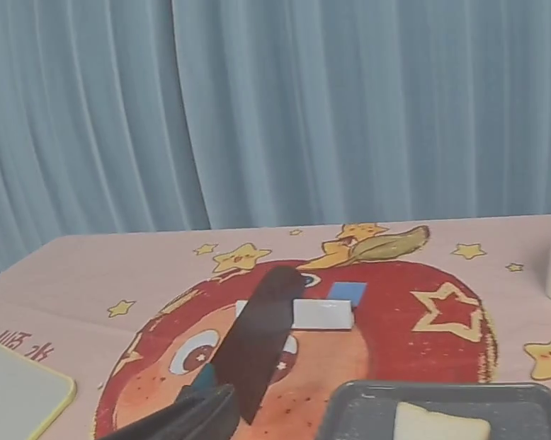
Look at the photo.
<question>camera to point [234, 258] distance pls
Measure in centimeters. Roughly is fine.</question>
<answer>54 cm</answer>
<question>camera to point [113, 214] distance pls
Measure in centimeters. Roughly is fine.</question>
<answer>147 cm</answer>
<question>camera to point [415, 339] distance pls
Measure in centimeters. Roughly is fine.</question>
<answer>29 cm</answer>
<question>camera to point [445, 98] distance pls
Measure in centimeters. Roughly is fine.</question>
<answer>86 cm</answer>
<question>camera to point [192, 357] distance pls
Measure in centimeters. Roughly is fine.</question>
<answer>35 cm</answer>
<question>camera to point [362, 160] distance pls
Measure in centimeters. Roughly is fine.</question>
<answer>102 cm</answer>
